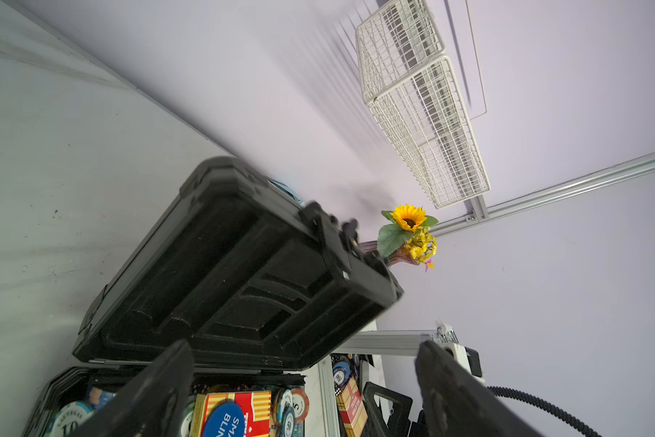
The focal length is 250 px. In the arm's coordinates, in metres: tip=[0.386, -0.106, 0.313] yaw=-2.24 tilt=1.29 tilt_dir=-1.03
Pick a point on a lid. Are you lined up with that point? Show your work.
Lid: pixel (237, 272)
Spot straight below the gripper: (108, 386)
Gap right in the image ~ 0.023 m
Gap up in the image ~ 0.068 m
Image right, in the arm's axes = (cos(yaw), sin(yaw)) = (cos(-2.24), sin(-2.24)) = (-0.620, -0.784)
Image up, in the arm's axes = (-sin(yaw), cos(yaw)) = (0.784, -0.620)
Move = gap right * image right + gap up * image up = 0.023 * (-0.620, -0.784) + 0.068 * (0.784, -0.620) = (0.039, -0.060) m
Target = tip + move = (0.386, -0.106) + (0.039, -0.060) = (0.425, -0.166) m
Length of the move = sqrt(0.039**2 + (-0.060)**2) = 0.072 m
Lined up (within 0.02 m)? 0.072 >= 0.02, so no
